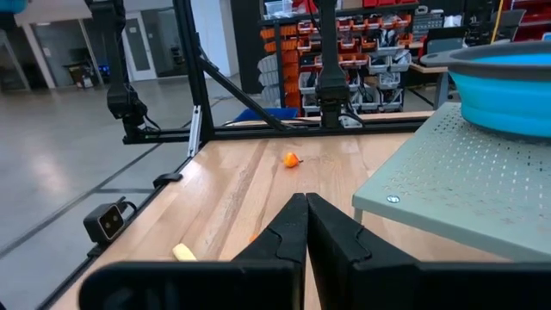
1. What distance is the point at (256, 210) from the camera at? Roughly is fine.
Roughly 48 centimetres.
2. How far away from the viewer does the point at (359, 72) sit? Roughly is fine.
Roughly 226 centimetres.
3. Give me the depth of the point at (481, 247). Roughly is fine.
Roughly 17 centimetres.
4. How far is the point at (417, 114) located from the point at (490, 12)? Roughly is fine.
Roughly 411 centimetres.
